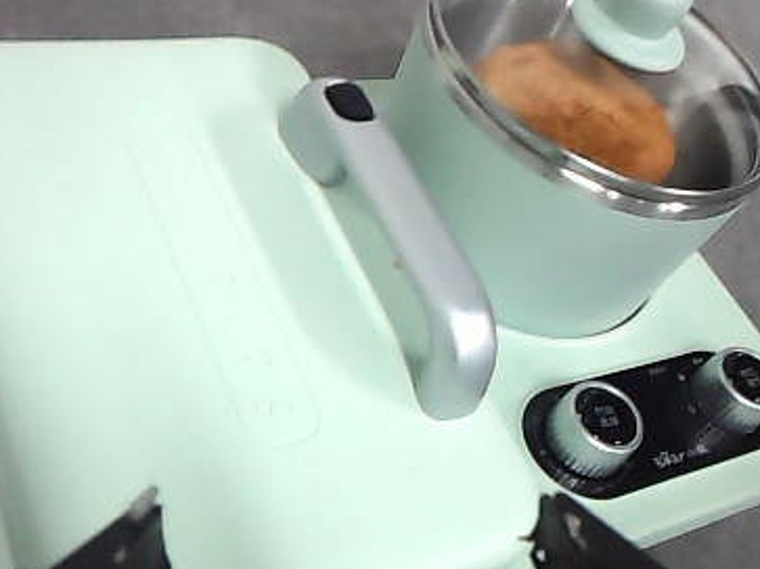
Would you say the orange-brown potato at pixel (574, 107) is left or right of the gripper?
right

